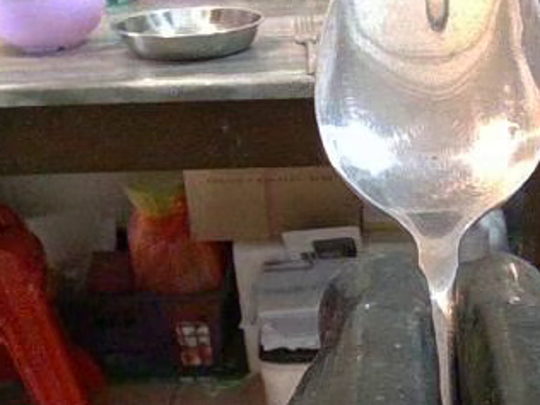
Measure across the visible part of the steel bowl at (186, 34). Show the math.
Physical size ≈ 13.3 cm
Opposite edges: (120, 34), (255, 34)
Apparent size = 255 - 120 = 135 px
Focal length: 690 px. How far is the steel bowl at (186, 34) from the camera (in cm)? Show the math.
Depth = focal length * physical size / apparent size = 690 * 13.3 / 135 = 68.0 cm
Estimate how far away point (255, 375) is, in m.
1.373
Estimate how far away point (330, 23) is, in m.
0.119
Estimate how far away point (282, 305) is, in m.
1.108
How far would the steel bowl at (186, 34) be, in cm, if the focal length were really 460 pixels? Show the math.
Depth = focal length * physical size / apparent size = 460 * 13.3 / 135 = 45.3 cm
